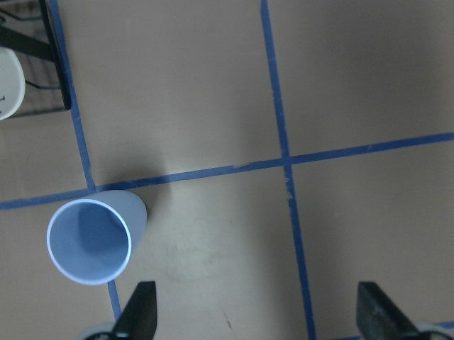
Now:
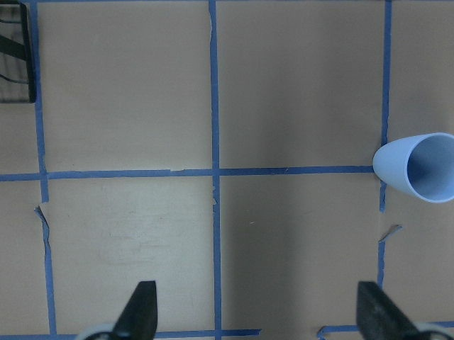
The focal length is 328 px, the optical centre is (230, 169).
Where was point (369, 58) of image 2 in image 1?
out of view
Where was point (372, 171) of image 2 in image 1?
out of view
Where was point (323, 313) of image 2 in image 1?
out of view
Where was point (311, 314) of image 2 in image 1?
out of view
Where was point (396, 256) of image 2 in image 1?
out of view
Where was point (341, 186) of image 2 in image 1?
out of view
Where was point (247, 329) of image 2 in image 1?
out of view
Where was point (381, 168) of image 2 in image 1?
out of view
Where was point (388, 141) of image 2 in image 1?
out of view
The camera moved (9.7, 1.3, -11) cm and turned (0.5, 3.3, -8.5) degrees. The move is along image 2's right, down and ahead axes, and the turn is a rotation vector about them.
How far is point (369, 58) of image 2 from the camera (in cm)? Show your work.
In image 1: out of view, so can't triangulate
Depth by eye ≈ 45.6 cm
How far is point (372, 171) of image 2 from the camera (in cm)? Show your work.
In image 1: out of view, so can't triangulate
Depth by eye ≈ 47.0 cm
